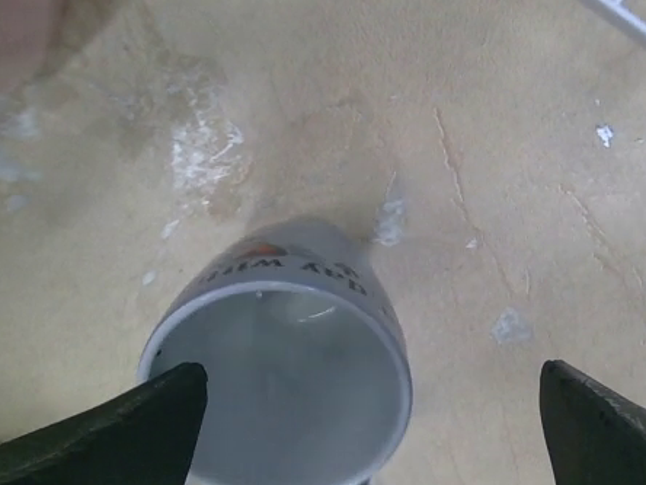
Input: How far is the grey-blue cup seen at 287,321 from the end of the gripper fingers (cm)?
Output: 7.9
